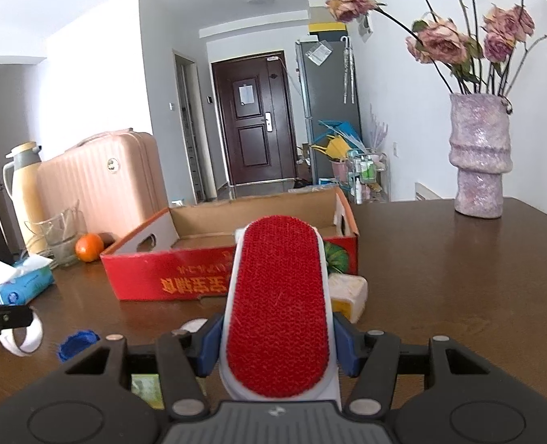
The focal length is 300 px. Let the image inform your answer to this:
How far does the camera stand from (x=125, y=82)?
249.2 cm

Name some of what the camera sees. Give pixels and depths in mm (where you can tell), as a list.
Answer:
- red cardboard box [172, 275]: 350 mm
- blue cap [77, 344]

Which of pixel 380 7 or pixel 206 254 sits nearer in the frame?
pixel 206 254

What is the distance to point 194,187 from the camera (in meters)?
3.77

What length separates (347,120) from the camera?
115.07 inches

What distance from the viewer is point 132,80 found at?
2.48 m

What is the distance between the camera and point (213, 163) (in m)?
4.34

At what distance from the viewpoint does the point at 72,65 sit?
2.44 m

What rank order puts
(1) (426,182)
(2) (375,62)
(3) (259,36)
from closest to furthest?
(1) (426,182) → (2) (375,62) → (3) (259,36)

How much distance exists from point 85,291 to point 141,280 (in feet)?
0.52

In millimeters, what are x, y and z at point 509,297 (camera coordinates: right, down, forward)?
(272, 80, 261)

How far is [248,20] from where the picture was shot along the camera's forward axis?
385.9 centimetres

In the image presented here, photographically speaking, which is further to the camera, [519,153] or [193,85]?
[193,85]

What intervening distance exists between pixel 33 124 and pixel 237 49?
3.23m

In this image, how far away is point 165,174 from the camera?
2.94 m

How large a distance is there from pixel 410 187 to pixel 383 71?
0.84m

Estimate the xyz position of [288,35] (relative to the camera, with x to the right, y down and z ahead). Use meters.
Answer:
(0.218, -2.972, 4.112)

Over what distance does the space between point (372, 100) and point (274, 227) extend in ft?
7.93
